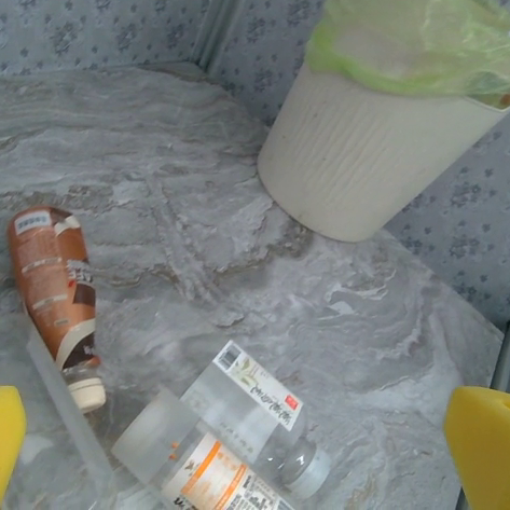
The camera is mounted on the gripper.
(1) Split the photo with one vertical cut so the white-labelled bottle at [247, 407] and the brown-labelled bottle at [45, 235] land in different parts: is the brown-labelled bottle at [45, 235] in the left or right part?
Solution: Left
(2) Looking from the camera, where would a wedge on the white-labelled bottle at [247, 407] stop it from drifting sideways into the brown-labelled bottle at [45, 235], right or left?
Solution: Left
